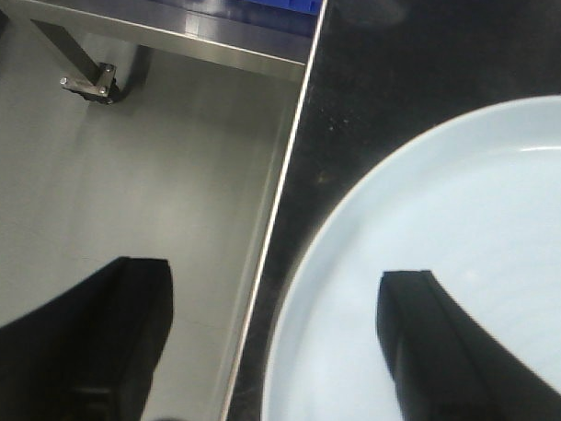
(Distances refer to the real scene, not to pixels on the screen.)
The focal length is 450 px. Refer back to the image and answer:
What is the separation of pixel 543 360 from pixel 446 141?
76 millimetres

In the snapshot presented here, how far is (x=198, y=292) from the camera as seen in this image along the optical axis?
0.948 meters

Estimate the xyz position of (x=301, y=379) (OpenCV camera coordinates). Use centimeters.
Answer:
(0.6, 4.9, 13.7)

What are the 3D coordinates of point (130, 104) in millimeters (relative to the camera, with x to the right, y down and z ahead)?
(-343, -242, 1026)

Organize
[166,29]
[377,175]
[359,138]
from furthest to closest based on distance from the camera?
[166,29] > [359,138] > [377,175]

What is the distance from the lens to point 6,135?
1003 mm

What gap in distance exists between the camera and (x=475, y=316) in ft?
0.496

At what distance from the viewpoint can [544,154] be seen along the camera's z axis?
153 millimetres

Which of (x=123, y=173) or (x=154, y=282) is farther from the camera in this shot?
(x=123, y=173)

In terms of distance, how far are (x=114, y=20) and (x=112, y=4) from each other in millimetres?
24

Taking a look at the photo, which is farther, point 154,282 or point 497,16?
point 497,16

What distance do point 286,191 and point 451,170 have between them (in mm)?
54

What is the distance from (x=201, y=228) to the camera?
3.181ft

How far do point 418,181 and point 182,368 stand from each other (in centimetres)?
88.0

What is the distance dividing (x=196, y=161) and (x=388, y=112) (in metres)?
0.868

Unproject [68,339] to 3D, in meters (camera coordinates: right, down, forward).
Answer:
(-0.038, 0.023, 0.082)

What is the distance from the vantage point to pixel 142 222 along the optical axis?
971 millimetres

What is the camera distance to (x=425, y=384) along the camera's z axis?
82 millimetres

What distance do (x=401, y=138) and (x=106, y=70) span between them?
0.901 m

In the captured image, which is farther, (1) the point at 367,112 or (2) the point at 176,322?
(2) the point at 176,322

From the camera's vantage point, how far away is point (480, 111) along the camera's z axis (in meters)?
0.140

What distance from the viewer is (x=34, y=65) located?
103.6 centimetres

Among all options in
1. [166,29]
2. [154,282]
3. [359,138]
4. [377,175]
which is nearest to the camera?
[154,282]
